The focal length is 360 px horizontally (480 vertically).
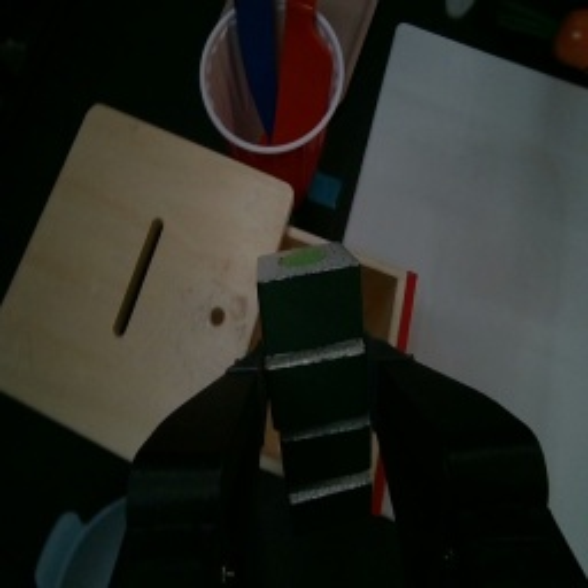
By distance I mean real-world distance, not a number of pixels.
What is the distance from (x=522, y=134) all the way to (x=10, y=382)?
0.471m

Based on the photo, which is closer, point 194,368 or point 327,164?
point 194,368

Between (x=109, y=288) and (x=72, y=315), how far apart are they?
0.083ft

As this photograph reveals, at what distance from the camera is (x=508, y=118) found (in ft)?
1.242

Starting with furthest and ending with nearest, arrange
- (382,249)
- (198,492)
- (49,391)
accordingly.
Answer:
(382,249) > (49,391) > (198,492)

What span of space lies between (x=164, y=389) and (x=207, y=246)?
0.072m

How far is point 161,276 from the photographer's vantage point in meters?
0.230

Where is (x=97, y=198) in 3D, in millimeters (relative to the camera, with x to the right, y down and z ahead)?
(-132, -49, 239)

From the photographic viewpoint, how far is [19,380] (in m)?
0.216

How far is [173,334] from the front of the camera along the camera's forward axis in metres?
0.223

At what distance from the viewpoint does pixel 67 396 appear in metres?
0.215

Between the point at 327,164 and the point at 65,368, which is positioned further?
the point at 327,164

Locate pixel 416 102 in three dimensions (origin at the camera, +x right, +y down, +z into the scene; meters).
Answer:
(0.130, -0.156, 0.381)

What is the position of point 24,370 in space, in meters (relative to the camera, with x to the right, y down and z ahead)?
(-0.165, 0.034, 0.217)

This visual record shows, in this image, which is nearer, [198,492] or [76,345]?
[198,492]

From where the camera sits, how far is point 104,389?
21.6 centimetres

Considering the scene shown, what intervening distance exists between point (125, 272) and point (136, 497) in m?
0.183

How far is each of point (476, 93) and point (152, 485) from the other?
0.431 m

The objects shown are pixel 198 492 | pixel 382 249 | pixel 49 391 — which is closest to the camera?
pixel 198 492

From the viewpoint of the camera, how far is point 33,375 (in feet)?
0.711

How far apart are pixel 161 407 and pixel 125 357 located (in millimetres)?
34

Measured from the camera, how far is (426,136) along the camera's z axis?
14.72 inches

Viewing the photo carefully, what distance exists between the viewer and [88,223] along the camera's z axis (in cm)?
23.5
